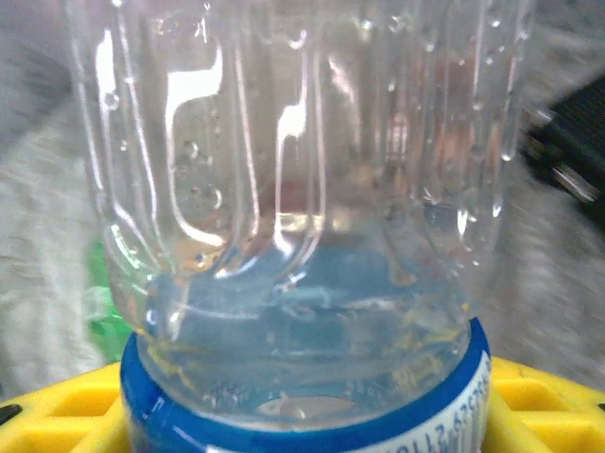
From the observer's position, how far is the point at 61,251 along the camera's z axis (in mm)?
486

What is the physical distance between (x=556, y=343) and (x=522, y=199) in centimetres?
13.0

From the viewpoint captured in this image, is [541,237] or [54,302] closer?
[541,237]

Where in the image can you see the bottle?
(302, 189)

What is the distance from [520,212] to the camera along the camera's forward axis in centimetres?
33.9

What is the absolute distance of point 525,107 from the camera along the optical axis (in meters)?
0.39

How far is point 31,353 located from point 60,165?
0.939ft

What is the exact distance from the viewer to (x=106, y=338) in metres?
0.34

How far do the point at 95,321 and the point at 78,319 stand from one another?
0.11m

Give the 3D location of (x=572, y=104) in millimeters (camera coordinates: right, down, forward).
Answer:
(221, -101, 300)

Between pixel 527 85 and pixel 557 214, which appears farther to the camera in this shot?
pixel 527 85

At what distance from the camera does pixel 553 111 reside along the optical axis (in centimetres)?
30.2

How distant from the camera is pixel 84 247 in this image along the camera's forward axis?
47.7cm

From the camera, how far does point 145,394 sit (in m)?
0.07

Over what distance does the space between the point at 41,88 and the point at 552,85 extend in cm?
76.7

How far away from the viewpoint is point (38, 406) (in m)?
0.06

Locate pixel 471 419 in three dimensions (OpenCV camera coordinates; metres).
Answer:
(0.030, 0.035, 0.067)

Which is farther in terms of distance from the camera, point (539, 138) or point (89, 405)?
point (539, 138)
